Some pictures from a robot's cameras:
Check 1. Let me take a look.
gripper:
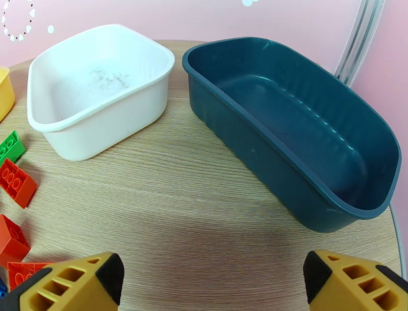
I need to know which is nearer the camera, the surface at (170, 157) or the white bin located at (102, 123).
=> white bin located at (102, 123)
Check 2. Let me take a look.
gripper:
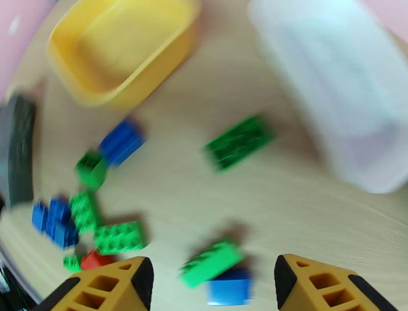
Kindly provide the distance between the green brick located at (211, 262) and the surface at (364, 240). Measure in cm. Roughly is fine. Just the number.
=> 19
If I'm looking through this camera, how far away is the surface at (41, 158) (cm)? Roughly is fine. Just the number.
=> 27
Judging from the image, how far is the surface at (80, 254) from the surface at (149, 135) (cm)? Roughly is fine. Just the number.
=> 18
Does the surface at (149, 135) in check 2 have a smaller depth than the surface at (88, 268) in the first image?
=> no
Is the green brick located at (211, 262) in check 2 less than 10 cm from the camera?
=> no
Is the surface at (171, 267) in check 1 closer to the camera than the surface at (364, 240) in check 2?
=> yes
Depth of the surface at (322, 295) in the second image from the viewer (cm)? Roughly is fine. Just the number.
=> 5
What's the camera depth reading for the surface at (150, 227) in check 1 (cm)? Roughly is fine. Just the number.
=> 16
